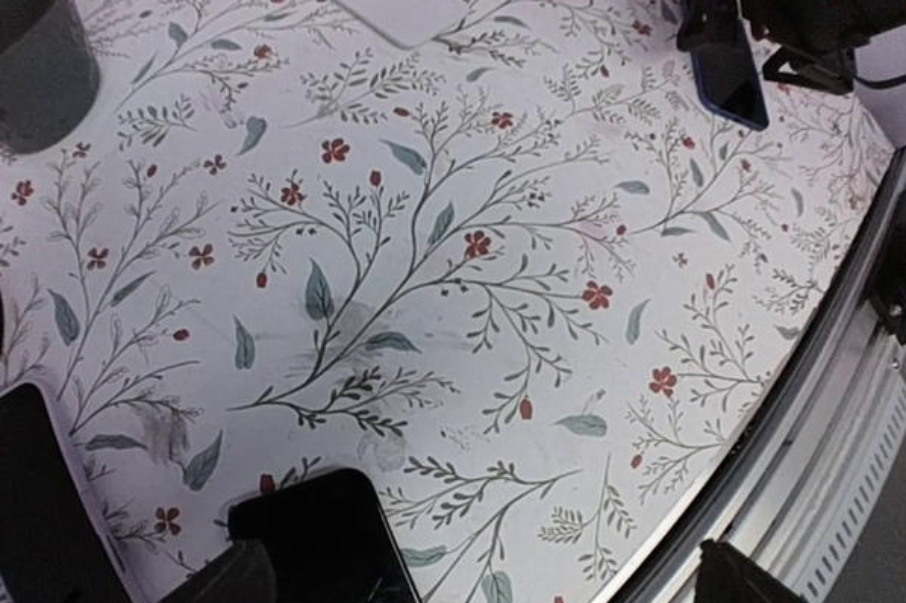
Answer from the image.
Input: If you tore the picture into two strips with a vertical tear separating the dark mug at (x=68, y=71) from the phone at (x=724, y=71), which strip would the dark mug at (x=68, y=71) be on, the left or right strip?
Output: Left.
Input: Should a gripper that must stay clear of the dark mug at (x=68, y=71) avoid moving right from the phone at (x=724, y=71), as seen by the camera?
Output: No.
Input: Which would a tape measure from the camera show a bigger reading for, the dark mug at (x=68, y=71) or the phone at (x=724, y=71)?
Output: The phone.
